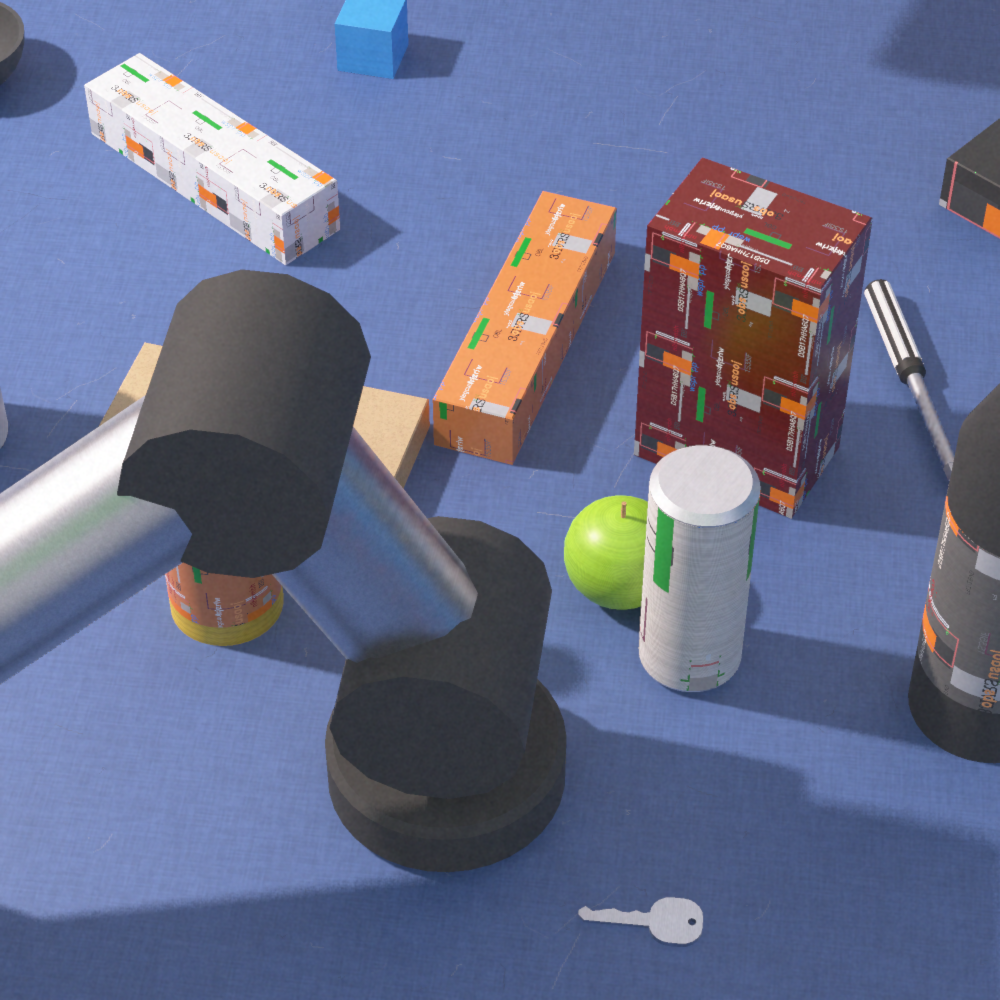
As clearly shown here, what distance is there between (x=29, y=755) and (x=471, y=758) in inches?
9.70

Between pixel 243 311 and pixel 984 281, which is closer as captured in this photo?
pixel 243 311

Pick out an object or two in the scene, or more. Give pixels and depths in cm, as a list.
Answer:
- key (659, 920): 115.5 cm
- box (749, 327): 125.1 cm

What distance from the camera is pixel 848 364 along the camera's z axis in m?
1.31

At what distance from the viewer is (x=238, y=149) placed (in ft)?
4.87

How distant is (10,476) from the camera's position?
4.444ft

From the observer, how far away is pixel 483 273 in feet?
4.82

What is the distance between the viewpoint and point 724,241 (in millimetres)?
1232

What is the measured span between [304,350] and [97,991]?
0.33 meters

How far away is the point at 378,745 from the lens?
1.12 metres

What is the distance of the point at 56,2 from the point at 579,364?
0.49 meters

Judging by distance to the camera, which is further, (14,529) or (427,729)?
(427,729)

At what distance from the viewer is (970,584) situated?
3.733ft

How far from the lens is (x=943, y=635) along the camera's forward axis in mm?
1176

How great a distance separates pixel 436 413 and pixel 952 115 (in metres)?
0.44

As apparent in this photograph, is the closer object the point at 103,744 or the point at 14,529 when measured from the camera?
the point at 14,529

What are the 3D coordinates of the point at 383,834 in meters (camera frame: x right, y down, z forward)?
(-0.055, 0.159, 1.162)

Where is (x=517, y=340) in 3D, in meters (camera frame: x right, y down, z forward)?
(0.010, -0.090, 1.374)
